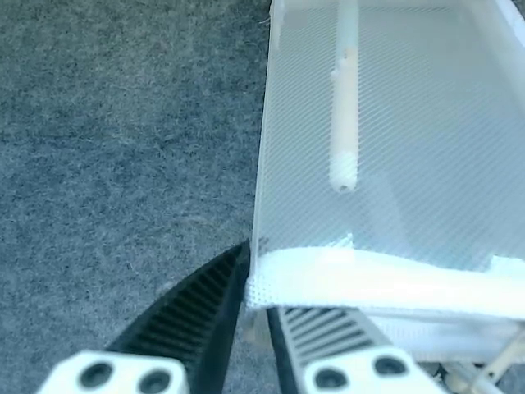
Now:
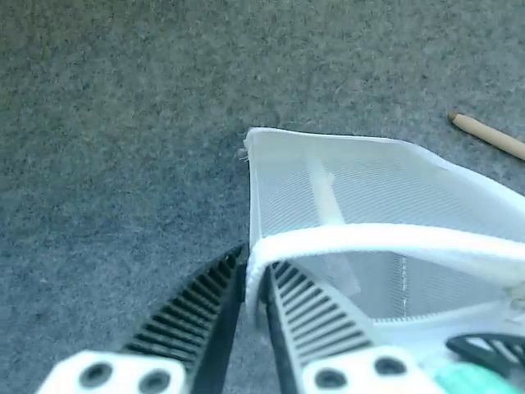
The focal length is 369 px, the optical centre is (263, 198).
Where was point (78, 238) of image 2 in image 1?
[46, 138]
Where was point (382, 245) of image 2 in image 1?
moved
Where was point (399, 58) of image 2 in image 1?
out of view
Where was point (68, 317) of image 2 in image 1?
[16, 238]
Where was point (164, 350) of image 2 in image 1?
on the gripper
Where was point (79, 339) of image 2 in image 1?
[27, 270]
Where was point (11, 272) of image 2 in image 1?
out of view
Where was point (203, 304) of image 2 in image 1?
on the gripper
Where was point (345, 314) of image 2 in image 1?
on the gripper
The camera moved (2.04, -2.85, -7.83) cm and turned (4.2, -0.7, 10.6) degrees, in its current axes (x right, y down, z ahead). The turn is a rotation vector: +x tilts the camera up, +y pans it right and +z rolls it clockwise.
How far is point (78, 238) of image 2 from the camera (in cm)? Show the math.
Same point in image 1: (46, 138)
Lens distortion: small
With the camera's turn undone = (46, 138) rotated by (-4.2, 0.7, -10.6) degrees = (48, 206)
Disparity in y = 206 - 238 = -32 px
Pixels from centre = 206 - 198 = 8 px
Depth = (focal length · move down - pixels from centre · move ahead) / disparity = (369 · (-2.85) - 8 · (-7.83)) / (-32) = (-1051.65 - (-62.64)) / (-32) = -989.01 / (-32) = 30.9 cm
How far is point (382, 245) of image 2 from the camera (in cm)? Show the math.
Same point in image 1: it moved, so can't triangulate
Estimated depth ≈ 11.0 cm
